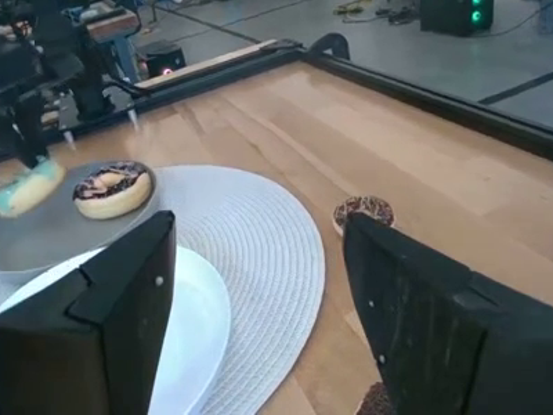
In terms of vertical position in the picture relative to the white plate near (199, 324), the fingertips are further up.
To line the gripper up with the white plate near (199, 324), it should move 2.6 cm to the left and 15.4 cm down.
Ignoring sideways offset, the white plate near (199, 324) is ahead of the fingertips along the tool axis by 15.1 cm.
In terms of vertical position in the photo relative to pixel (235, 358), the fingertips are further up.
